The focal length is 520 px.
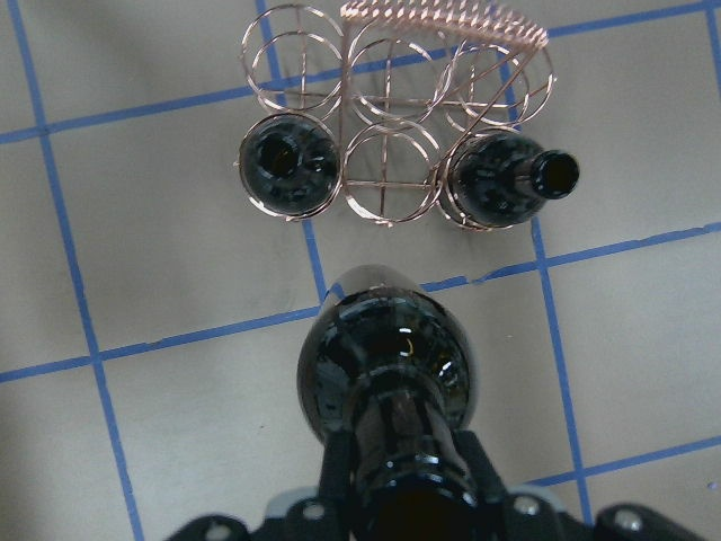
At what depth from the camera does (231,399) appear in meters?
0.550

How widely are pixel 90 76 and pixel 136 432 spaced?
0.369 meters

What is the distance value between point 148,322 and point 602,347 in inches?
19.18

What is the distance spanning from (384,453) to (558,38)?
1.792 feet

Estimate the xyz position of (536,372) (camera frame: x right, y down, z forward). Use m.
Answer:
(0.185, 0.115, 0.568)

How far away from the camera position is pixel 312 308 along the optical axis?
0.550 m

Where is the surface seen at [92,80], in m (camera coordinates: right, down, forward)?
(-0.278, -0.189, 0.525)

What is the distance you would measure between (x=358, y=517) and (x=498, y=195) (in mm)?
302

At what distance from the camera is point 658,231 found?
0.568m

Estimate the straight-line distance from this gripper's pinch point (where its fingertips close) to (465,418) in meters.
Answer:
0.054

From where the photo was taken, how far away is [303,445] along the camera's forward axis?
0.557 meters

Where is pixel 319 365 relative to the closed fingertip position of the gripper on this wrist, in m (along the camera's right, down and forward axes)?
(-0.029, -0.022, 0.043)

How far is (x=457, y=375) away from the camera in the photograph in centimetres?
20.2

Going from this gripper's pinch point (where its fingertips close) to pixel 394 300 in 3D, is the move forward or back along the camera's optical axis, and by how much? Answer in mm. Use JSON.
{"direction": "forward", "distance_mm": 49}

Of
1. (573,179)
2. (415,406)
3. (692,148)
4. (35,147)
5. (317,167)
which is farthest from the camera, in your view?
(692,148)

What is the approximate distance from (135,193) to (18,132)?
13.1 cm

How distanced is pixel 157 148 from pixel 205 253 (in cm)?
11.7

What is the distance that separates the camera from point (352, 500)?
0.123 metres

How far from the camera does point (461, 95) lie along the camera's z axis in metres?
0.546

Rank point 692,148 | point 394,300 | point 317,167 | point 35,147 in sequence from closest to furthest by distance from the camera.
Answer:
1. point 394,300
2. point 317,167
3. point 35,147
4. point 692,148

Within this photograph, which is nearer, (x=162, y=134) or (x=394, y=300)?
(x=394, y=300)

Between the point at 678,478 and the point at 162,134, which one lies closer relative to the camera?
the point at 162,134

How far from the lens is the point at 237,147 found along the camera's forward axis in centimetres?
53.7

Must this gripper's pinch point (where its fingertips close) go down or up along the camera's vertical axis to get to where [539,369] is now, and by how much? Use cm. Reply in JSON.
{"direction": "down", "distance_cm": 5.1}

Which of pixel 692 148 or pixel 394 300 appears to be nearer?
pixel 394 300

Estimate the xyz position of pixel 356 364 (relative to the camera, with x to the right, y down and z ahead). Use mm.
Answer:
(-4, 36, 191)

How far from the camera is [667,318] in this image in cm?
57.3
